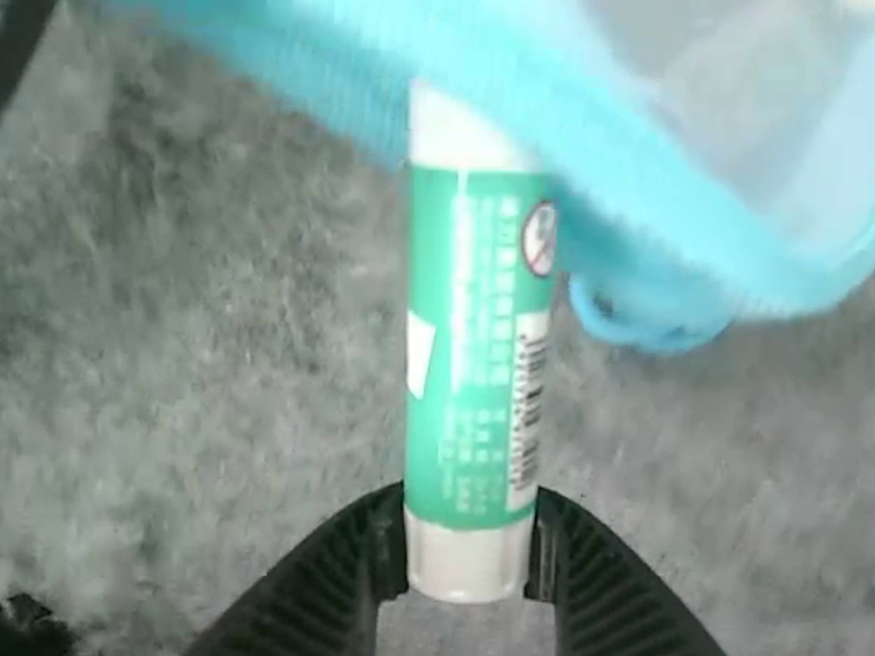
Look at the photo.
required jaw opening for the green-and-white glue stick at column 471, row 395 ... 2.0 cm
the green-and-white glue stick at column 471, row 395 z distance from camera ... 10.0 cm
